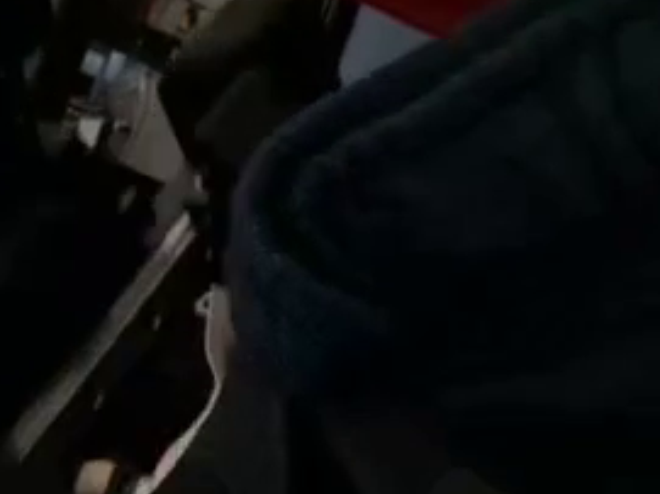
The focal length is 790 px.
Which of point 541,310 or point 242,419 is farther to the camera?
point 541,310

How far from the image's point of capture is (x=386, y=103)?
105mm

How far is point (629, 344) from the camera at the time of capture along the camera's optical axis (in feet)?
0.393

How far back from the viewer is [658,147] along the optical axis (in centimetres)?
11.4

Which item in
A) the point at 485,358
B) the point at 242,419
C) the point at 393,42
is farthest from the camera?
the point at 393,42

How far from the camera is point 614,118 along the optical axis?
0.111m

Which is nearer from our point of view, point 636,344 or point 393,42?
point 636,344

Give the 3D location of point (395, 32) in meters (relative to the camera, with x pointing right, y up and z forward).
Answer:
(0.040, 0.137, 0.516)

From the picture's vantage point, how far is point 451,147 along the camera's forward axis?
10.6 cm

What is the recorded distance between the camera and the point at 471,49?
10.6cm

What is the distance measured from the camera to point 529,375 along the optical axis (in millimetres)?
116

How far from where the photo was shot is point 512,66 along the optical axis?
105mm

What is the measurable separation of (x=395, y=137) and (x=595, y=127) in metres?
0.027

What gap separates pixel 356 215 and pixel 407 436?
34 millimetres

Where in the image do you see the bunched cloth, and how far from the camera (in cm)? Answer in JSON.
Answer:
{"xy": [459, 169], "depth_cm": 10.6}

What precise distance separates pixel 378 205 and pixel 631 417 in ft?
0.165

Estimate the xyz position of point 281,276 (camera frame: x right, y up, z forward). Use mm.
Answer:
(-6, -4, 98)

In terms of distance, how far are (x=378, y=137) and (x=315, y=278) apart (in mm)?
20
